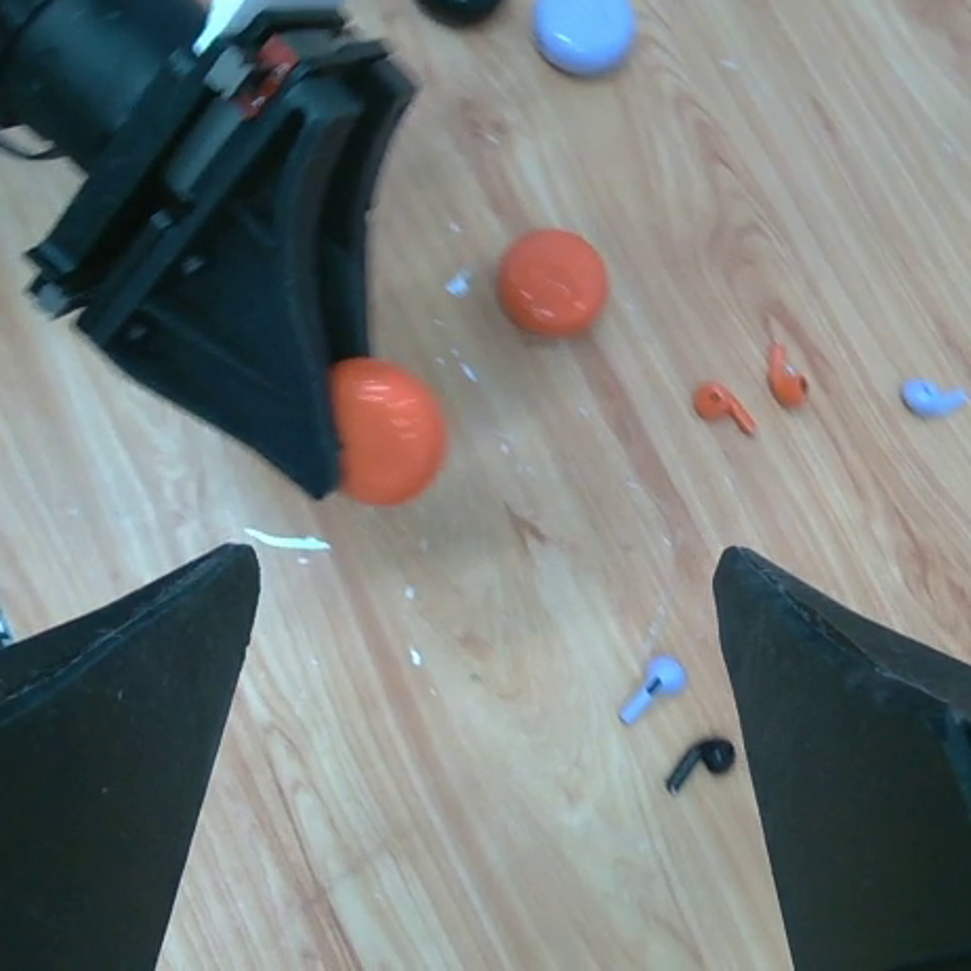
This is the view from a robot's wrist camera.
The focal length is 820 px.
- lilac earbud pixel: (652,688)
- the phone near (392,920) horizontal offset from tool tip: Not in the image.
- the black earbud ahead of fingertips along the gripper's axis: 2 inches.
